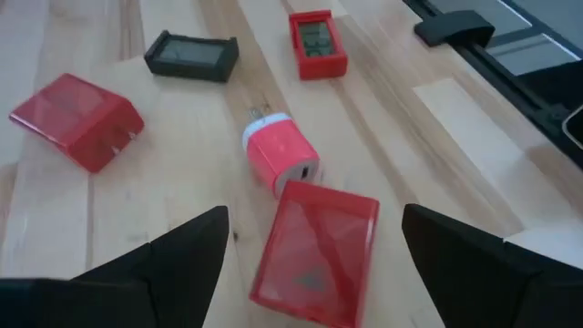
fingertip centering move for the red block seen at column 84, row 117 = 13.5 centimetres left, 2.3 centimetres up
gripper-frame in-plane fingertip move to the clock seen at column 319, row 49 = 0.9 centimetres right, 6.3 centimetres up
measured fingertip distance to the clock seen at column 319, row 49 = 15.4 centimetres
